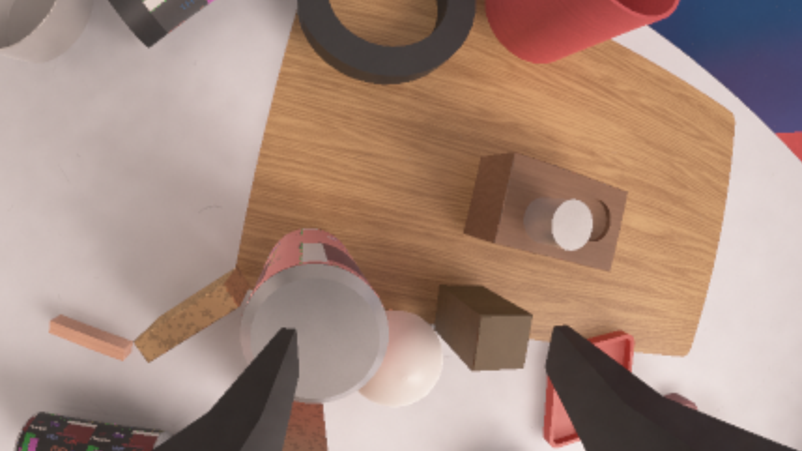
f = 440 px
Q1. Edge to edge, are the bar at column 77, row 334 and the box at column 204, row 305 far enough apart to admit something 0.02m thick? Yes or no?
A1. yes

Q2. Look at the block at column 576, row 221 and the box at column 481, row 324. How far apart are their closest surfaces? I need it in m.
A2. 0.03

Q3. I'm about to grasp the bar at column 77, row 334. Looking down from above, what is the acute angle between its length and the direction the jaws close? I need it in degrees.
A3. 17

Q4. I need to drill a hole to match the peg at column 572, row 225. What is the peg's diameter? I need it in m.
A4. 0.03

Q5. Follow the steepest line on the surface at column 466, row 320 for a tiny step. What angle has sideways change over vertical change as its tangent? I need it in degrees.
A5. 0

